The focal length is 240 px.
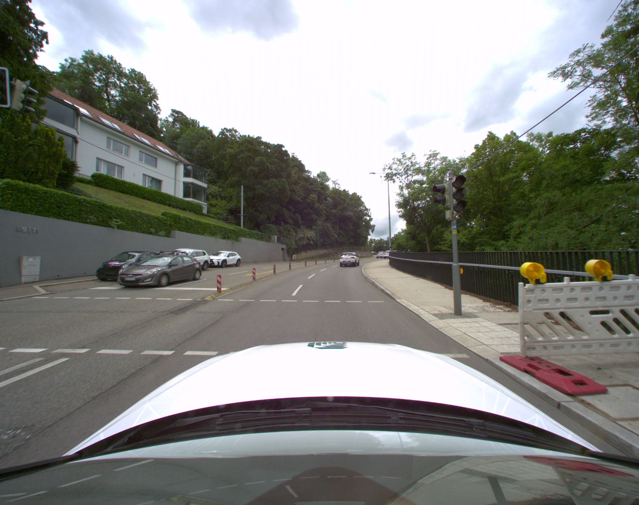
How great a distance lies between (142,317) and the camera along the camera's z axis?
5595 millimetres

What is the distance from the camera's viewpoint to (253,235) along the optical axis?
34.0 meters

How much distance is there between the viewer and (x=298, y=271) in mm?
19625

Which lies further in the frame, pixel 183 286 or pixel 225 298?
pixel 183 286

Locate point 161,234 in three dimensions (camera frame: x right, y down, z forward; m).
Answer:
(-12.91, -1.30, 18.96)

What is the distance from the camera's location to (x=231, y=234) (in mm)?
29304

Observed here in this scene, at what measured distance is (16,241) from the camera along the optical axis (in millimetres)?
10309

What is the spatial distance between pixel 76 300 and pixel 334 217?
52508mm

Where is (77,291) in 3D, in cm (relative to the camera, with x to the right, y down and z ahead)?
(-961, 156, 930)

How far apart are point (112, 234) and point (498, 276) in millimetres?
19748

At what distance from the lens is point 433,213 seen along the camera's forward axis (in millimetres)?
19504

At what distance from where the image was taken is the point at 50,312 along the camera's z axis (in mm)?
6115

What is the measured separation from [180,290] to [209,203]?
3956 centimetres

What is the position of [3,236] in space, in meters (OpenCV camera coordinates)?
(-13.35, -0.61, 9.95)

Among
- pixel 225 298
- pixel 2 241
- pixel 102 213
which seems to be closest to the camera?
pixel 225 298

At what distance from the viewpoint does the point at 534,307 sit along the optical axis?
3161mm

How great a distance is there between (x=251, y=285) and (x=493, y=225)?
17.3 m

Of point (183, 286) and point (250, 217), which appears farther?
point (250, 217)

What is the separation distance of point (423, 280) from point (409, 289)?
2.72m

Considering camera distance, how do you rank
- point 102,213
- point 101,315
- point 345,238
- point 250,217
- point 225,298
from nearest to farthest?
point 101,315, point 225,298, point 102,213, point 250,217, point 345,238

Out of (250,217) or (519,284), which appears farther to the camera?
(250,217)

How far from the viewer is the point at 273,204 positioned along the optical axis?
40.6 meters

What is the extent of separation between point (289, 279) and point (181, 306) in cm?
765
